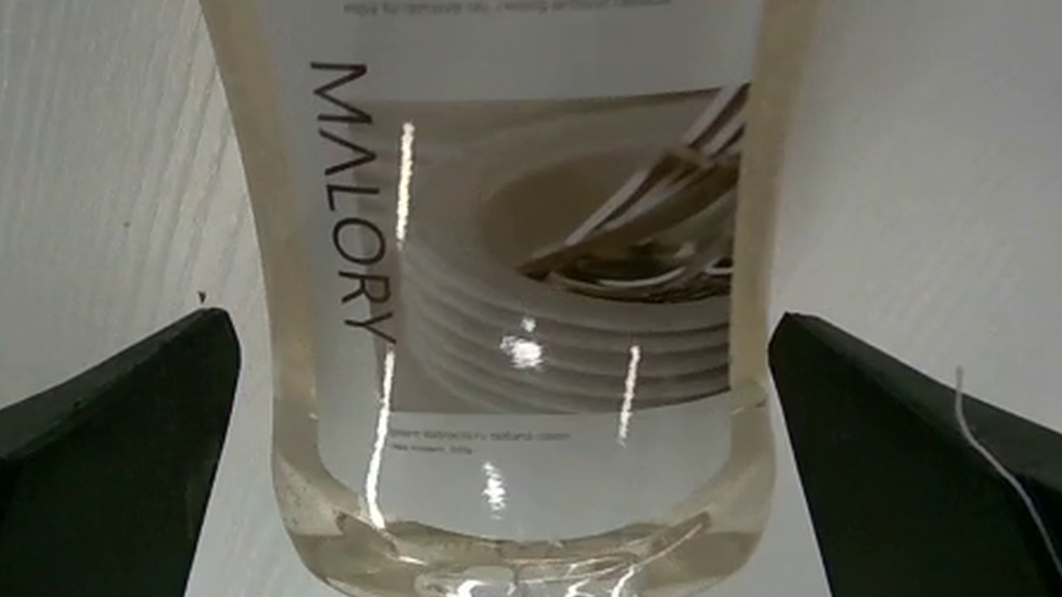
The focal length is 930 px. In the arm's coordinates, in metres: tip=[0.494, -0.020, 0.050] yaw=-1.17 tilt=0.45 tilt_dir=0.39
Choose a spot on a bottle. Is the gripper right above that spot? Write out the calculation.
Bottle: at (484, 140)
Spot straight below the gripper: (510, 341)
Offset right in the image ≈ -0.004 m
Offset up in the image ≈ 0.036 m
Image right, in the arm's axes = (cos(yaw), sin(yaw)) = (cos(-1.17), sin(-1.17)) = (0.390, -0.921)
Image up, in the arm's axes = (-sin(yaw), cos(yaw)) = (0.921, 0.390)
Move = offset right * image right + offset up * image up = -0.004 * (0.390, -0.921) + 0.036 * (0.921, 0.390) = (0.032, 0.018) m
Target = tip + move = (0.494, -0.020) + (0.032, 0.018) = (0.526, -0.002) m
Length of the move = sqrt(0.032^2 + 0.018^2) = 0.037 m
Lined up (within 0.02 m)? 0.037 >= 0.02, so no
